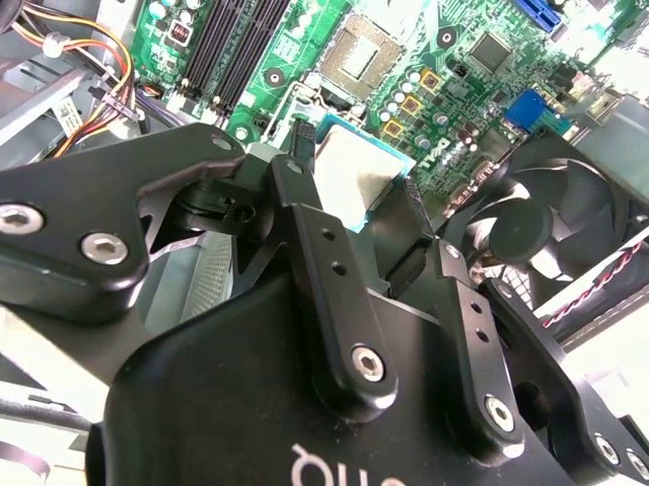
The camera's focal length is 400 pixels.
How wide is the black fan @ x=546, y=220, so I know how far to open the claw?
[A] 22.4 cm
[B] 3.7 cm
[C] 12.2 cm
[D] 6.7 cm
[D]

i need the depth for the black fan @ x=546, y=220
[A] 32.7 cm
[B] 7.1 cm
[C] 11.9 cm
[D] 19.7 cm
[D]

